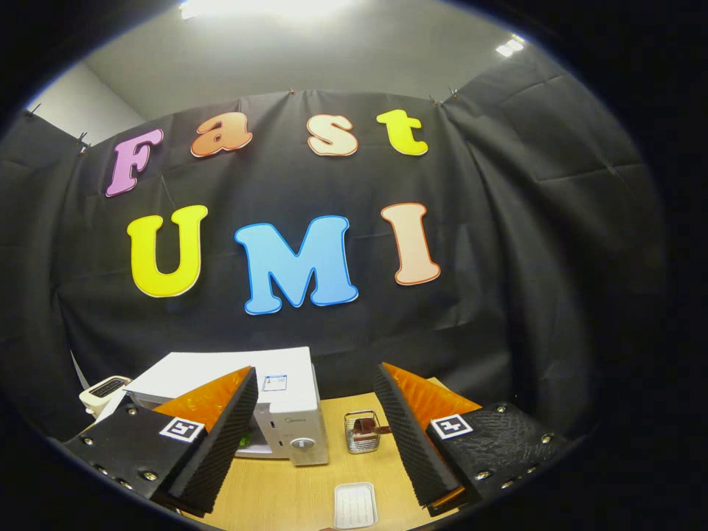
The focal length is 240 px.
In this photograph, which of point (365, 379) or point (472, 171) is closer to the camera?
point (365, 379)

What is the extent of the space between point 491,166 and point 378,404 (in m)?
1.026

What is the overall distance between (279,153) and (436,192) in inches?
22.99

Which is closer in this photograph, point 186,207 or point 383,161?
point 186,207

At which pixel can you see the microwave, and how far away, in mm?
(289,412), 292 mm

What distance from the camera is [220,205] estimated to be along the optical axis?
0.612m

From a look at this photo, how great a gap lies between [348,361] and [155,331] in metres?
0.633

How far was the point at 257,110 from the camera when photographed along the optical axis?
65.1 cm

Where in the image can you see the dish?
[354,505]

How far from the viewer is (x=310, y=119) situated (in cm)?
72.0

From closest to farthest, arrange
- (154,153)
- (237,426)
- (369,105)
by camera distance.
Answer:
1. (237,426)
2. (154,153)
3. (369,105)

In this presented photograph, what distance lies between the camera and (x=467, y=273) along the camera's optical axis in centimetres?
79.5

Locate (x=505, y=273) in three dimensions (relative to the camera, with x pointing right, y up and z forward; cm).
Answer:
(57.3, -2.8, 74.9)

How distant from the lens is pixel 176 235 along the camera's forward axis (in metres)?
0.559

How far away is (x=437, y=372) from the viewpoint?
2.390 feet

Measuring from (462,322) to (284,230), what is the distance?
701 mm

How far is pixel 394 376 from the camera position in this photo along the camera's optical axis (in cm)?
12.8

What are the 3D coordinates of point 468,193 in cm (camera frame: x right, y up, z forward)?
(46.3, 31.5, 81.3)

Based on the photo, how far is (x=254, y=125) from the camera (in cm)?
64.4
